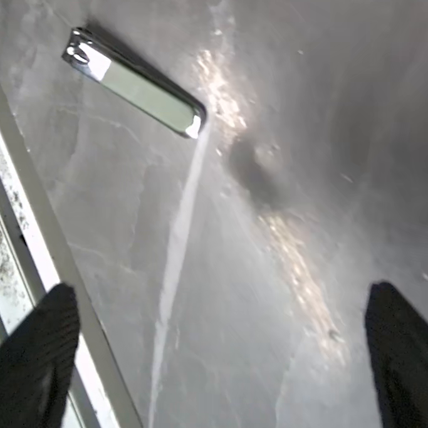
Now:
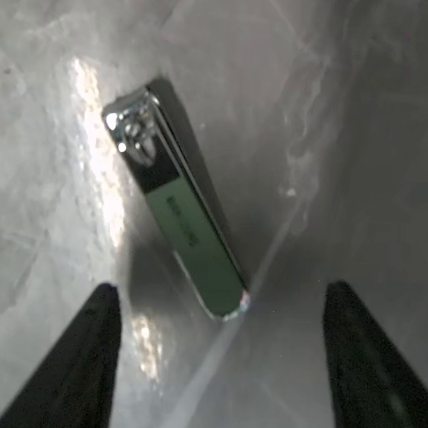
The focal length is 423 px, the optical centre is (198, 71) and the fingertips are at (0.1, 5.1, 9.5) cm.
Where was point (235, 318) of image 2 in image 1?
[202, 133]
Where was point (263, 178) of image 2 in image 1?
[198, 27]
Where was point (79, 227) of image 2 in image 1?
[98, 92]
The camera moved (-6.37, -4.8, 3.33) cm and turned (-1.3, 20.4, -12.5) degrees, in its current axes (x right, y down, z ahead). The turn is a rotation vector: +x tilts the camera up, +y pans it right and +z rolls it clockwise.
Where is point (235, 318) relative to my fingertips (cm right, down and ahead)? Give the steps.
Match in image 1: (202, 133)
Lens distortion: small
Without the rotation = (202, 133) rotated by (1.3, -20.4, 12.5) degrees = (33, 109)
Parallax in y = 109 - 318 = -209 px
Pixels from centre = 109 - 71 = 38 px
Depth = (focal length · move down - pixels from centre · move ahead) / parallax = (423 · (-4.8) - 38 · 3.33) / (-209) = (-2030.4 - 126.54) / (-209) = -2156.94 / (-209) = 10.3 cm
Right of the camera ≈ 0.9 cm
Down from the camera ≈ 5.6 cm
Offset = (right, down, depth) - fingertips = (0.9, 5.6, 10.3) - (0.1, 5.1, 9.5) = (0.8, 0.5, 0.8) cm
Would the fingertips close on that exact spot? yes
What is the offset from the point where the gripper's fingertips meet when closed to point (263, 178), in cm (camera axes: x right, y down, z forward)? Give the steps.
Match in image 1: (198, 27)
Lens distortion: small
Without the rotation = (198, 27) rotated by (1.3, -20.4, 12.5) degrees = (53, -2)
Parallax in x = 53 - 263 = -210 px
Pixels from centre = 53 - 198 = -145 px
Depth = (focal length · move right - pixels from centre · move ahead) / parallax = (423 · (-6.37) - (-145) · 3.33) / (-210) = (-2694.51 - (-482.85)) / (-210) = -2211.66 / (-210) = 10.5 cm
Right of the camera ≈ 1.6 cm
Down from the camera ≈ 2.5 cm
Offset = (right, down, depth) - fingertips = (1.6, 2.5, 10.5) - (0.1, 5.1, 9.5) = (1.5, -2.6, 1.0) cm
Would the fingertips close on that exact spot? no
